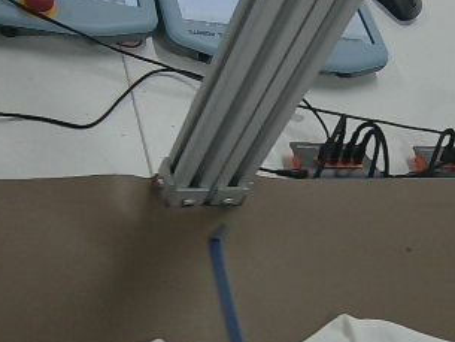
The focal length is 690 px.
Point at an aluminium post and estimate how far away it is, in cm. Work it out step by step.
Pixel: (282, 26)
Edges: (238, 0), (329, 56)
Apparent size = √((329 − 238)² + (56 − 0)²) = 107 px
Actual size ≈ 6.9 cm
Depth = focal length × actual size ÷ apparent size = 690 × 6.9 ÷ 107 = 44.5 cm
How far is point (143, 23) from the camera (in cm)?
74.1
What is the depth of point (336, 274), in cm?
57.0
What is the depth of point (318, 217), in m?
0.595
